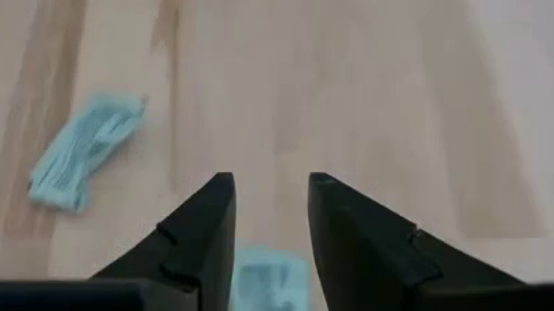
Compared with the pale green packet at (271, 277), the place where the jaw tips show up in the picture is higher.
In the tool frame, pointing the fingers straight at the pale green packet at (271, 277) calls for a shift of 1 cm to the right and 7 cm down.
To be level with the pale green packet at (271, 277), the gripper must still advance 5 cm.
